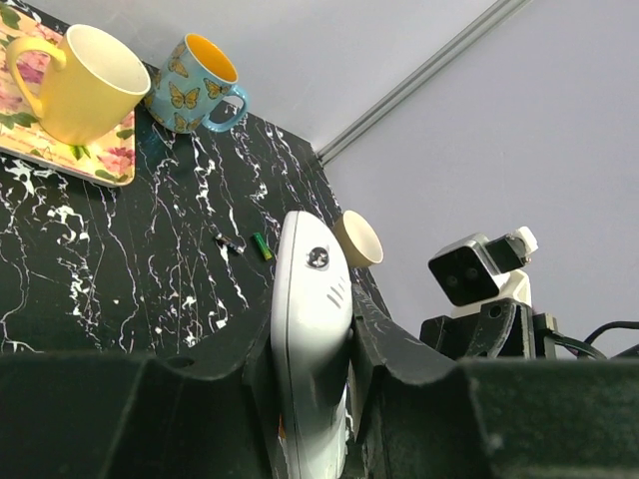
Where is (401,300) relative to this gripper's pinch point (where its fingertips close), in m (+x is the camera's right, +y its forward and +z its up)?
(0.178, 0.698, -0.106)

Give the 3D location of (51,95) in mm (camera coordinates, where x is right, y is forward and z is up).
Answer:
(-260, 371, 143)

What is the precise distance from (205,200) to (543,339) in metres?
0.45

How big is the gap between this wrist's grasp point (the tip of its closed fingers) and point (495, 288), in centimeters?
16.4

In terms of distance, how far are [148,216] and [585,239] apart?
69.4 centimetres

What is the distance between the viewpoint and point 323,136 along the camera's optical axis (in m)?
0.96

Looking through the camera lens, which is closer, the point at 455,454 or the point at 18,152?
the point at 455,454

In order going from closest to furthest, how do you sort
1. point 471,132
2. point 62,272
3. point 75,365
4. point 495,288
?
point 75,365 → point 495,288 → point 62,272 → point 471,132

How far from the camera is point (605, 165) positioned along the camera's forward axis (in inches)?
26.01

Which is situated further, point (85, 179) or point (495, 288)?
point (85, 179)

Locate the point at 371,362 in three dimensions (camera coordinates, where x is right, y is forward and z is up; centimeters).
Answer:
(1.0, 7.7, -2.4)

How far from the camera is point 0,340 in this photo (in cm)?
28.5

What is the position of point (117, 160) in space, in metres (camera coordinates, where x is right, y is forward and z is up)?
(-0.240, 0.456, 0.098)

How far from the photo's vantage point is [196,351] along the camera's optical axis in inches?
3.31

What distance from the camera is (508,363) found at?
0.03 m

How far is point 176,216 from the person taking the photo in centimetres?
48.6

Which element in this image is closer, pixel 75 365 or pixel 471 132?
pixel 75 365

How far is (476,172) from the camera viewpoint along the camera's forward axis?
785mm

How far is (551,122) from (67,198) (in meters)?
0.78

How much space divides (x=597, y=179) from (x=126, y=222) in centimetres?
73.8

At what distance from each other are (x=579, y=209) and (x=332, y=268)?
0.74 m

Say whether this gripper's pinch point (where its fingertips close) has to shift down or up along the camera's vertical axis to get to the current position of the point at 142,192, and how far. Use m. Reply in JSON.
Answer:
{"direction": "up", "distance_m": 0.081}

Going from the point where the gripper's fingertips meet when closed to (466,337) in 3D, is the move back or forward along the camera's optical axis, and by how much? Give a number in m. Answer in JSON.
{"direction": "forward", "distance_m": 0.095}

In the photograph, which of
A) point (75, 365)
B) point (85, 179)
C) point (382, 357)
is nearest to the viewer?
point (75, 365)

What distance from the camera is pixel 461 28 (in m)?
0.81

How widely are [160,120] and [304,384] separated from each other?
55.2 centimetres

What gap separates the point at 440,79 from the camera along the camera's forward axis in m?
0.85
